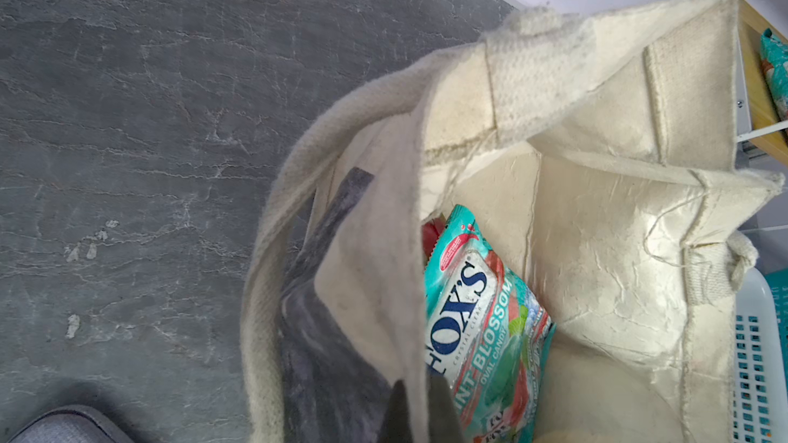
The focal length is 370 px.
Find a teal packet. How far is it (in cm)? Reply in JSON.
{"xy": [490, 328], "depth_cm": 24.3}
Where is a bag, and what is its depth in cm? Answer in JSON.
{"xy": [617, 148], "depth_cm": 23.6}
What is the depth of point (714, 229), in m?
0.23
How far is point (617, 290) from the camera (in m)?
0.26
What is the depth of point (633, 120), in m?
0.21
